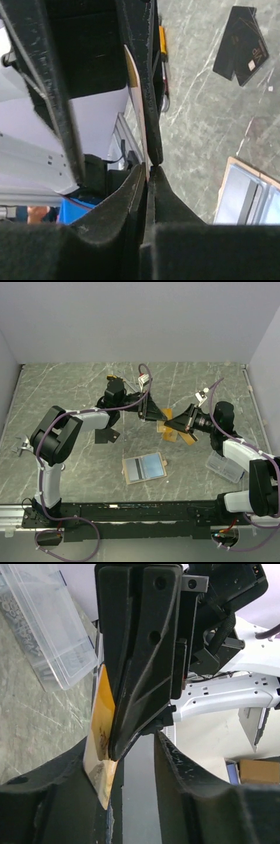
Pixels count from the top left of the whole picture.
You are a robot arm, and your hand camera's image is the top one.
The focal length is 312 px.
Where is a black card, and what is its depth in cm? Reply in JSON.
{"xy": [241, 43], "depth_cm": 38.7}
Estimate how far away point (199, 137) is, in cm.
45.8
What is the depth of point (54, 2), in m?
0.15
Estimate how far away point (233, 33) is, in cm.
40.5
